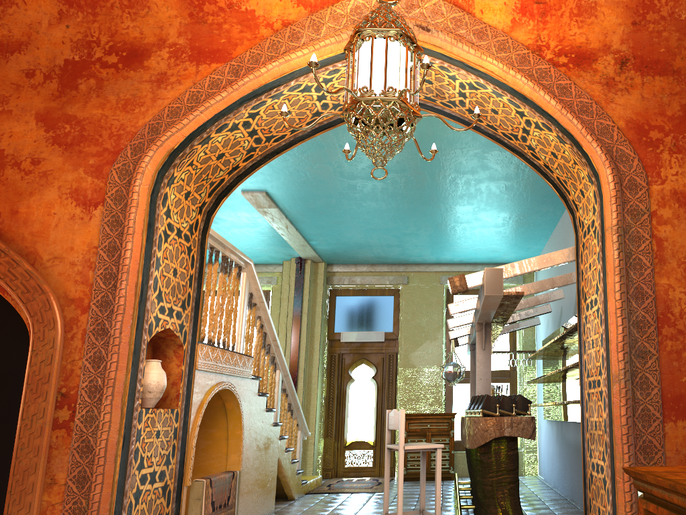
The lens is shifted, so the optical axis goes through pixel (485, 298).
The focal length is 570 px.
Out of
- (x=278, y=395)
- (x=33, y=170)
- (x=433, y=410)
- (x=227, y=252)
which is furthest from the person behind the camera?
(x=433, y=410)

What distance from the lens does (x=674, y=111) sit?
475cm

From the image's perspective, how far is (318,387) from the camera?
11526mm

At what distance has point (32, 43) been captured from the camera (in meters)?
4.57

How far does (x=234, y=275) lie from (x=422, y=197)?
10.0 ft

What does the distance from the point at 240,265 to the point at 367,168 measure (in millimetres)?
2037

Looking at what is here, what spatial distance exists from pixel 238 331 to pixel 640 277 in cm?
464

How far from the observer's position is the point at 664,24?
4836 millimetres

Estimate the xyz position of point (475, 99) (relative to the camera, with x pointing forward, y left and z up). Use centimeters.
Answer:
(527, 7, 183)

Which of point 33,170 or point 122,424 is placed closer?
point 122,424

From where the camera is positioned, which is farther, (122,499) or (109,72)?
(109,72)

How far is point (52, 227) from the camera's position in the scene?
4309 millimetres

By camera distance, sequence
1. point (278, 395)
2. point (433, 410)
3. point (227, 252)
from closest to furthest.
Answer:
1. point (227, 252)
2. point (278, 395)
3. point (433, 410)

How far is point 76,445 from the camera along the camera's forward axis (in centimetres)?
400

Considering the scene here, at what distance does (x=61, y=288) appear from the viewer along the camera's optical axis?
13.9ft

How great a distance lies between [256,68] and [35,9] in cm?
185

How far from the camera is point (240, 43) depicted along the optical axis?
4.68 m

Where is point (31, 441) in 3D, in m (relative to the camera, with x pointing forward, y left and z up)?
(3.97, 3.10, -0.99)

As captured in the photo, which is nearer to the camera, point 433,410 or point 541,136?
point 541,136

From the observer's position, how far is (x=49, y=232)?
14.1ft

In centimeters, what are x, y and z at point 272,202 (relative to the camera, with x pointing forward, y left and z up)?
(854, 313, 143)

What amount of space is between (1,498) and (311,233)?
6204 millimetres

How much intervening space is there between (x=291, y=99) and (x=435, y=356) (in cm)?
764
